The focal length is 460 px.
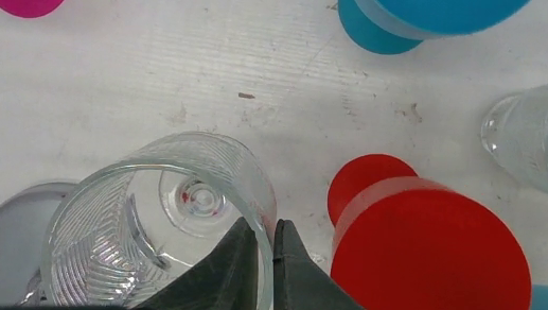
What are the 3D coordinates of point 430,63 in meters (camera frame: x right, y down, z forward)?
(0.115, -0.067, 0.336)

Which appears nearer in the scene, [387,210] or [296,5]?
[387,210]

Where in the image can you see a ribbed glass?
(155, 224)

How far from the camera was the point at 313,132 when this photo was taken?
35.0 cm

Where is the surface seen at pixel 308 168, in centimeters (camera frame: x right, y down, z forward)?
(2.7, 1.0, 35.3)

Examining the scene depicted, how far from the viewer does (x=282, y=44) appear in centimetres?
34.5

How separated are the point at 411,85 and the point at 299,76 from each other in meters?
0.083

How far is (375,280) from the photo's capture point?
0.616 ft

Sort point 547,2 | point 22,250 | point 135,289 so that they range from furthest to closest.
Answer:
point 22,250, point 547,2, point 135,289

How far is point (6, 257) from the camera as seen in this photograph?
364mm

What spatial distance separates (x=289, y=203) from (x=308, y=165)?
0.110 feet

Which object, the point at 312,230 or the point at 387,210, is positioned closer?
the point at 387,210

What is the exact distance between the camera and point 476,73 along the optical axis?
0.334 meters

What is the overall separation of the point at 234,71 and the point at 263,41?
31 millimetres

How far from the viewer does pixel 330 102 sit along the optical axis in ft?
1.136

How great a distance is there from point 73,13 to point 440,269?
0.320m

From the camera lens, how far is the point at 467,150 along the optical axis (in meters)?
0.341

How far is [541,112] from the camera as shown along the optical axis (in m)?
0.241
